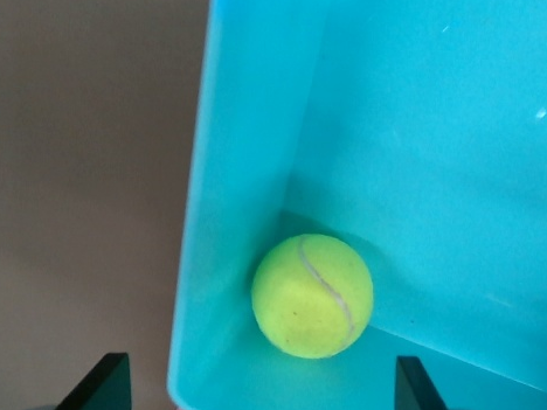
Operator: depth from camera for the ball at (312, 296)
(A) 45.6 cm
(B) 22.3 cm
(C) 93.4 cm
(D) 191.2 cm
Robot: (B)
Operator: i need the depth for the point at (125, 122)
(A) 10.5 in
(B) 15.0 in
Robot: (A)
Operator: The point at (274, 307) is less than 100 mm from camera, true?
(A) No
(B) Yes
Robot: (A)
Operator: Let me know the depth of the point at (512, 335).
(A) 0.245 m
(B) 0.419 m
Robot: (A)
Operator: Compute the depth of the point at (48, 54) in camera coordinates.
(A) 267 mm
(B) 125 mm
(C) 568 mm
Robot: (A)
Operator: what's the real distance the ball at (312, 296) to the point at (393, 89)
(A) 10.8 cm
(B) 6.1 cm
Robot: (A)
